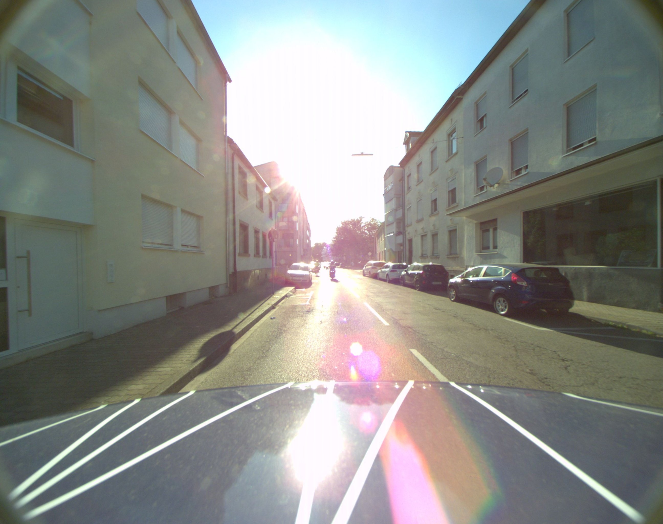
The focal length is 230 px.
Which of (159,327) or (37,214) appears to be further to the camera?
(159,327)

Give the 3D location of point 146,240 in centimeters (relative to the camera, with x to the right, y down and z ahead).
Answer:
(-470, -61, 586)

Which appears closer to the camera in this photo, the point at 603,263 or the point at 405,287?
the point at 603,263

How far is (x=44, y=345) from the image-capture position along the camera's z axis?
3.82m

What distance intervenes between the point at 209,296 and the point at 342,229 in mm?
71562

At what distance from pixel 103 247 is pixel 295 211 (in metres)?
33.4

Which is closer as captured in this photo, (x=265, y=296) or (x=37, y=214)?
(x=37, y=214)

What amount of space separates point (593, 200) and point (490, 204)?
451 centimetres

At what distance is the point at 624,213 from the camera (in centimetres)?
861

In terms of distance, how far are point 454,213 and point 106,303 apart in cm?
1659

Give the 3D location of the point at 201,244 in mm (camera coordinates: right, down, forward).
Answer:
(-4736, -736, 8393)

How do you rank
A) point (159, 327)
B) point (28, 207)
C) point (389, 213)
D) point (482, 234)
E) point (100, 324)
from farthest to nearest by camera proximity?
point (389, 213) > point (482, 234) > point (159, 327) > point (100, 324) > point (28, 207)

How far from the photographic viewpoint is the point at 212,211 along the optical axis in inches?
361

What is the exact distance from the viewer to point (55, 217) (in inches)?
151

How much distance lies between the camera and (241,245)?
12.6 m

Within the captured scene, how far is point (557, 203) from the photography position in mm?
8314

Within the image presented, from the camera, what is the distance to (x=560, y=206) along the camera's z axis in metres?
8.22

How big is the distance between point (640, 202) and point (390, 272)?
37.6 feet

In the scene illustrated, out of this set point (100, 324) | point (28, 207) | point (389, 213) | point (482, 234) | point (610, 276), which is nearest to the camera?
point (28, 207)

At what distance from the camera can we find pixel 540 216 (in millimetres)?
9366

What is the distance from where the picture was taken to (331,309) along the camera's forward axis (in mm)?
8750

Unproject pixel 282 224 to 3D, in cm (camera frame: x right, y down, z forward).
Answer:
(-796, -642, 3710)

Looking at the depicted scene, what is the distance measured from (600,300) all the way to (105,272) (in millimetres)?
12887
